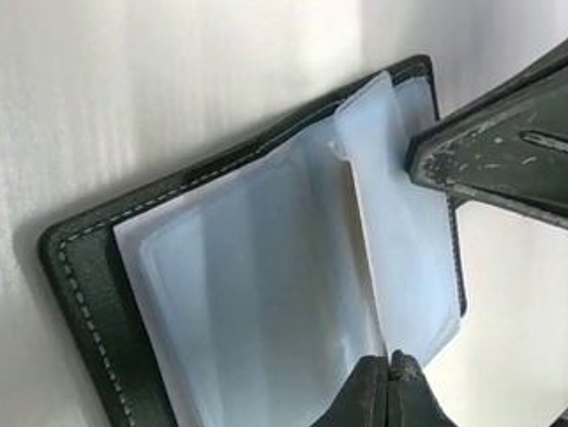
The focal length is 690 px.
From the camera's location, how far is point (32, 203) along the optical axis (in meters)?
0.137

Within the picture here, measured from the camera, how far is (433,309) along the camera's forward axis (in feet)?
0.791

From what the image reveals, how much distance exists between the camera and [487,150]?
210 millimetres

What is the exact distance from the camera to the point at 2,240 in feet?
0.436

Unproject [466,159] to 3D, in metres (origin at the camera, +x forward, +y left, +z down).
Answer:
(0.212, -0.057, -0.017)

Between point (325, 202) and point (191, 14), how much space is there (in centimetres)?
6.2

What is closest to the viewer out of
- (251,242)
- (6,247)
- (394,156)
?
(6,247)

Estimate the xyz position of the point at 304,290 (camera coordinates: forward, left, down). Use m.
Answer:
(0.191, -0.006, 0.021)

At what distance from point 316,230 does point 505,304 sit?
16.4cm

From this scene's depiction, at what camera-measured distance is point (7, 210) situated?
0.439 feet

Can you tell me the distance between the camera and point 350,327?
0.678 ft

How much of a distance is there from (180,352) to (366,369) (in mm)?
49

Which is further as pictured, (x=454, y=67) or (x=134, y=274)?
(x=454, y=67)

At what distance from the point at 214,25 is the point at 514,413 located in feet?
0.862

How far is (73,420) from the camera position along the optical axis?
0.144 metres

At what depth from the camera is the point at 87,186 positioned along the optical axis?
14.6cm

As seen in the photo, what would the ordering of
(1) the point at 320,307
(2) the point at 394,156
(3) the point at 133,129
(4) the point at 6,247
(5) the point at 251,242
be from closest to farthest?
(4) the point at 6,247
(3) the point at 133,129
(5) the point at 251,242
(1) the point at 320,307
(2) the point at 394,156

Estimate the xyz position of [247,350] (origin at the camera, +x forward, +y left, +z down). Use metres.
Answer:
(0.175, 0.009, 0.035)

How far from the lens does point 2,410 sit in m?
0.133

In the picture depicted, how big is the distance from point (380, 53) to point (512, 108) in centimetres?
4.7

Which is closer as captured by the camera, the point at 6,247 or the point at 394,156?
the point at 6,247

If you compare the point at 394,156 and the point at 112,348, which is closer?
the point at 112,348
